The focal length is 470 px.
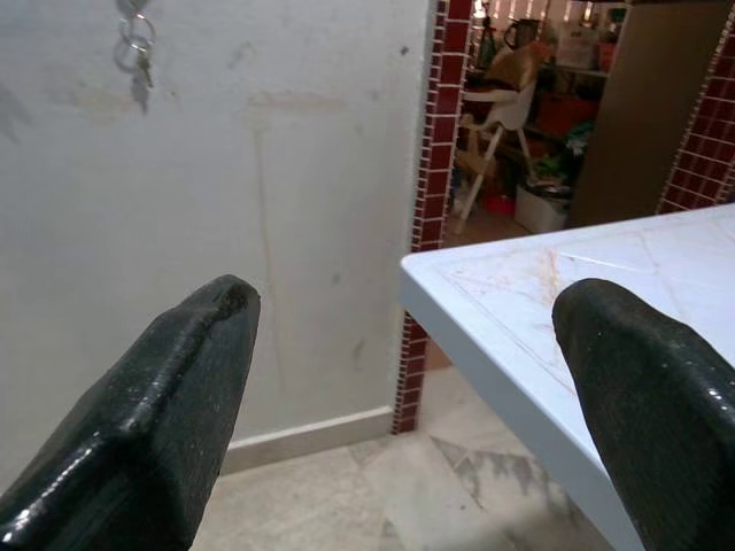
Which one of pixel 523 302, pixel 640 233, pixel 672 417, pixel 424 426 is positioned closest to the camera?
pixel 672 417

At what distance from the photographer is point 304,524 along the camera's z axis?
972mm

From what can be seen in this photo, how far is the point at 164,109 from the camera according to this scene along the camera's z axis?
2.330 ft

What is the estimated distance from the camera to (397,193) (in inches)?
35.93

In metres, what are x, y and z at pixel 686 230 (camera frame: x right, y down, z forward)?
(0.418, -0.053, 0.602)

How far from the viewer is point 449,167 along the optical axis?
89.2cm

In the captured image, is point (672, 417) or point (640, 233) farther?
point (640, 233)

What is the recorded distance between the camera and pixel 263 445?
3.485 feet

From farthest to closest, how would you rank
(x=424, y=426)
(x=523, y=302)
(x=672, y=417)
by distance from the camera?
1. (x=424, y=426)
2. (x=523, y=302)
3. (x=672, y=417)

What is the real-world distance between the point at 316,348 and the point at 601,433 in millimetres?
943

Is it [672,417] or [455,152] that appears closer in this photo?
[672,417]

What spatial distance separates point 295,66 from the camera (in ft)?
2.470

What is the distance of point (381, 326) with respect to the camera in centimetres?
104.0

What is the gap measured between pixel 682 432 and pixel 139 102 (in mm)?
787

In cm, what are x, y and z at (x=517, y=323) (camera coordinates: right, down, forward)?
(12.8, 4.4, 39.4)

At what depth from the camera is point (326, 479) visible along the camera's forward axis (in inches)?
42.08

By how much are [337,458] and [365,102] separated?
808mm

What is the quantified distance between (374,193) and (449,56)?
0.273 m

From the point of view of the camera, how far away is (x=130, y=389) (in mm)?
61

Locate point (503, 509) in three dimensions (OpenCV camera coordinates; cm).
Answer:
(30.2, 52.3, 101.5)

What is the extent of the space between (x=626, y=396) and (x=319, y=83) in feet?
2.585

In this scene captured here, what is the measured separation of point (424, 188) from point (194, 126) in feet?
1.383

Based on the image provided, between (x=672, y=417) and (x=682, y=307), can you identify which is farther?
(x=682, y=307)
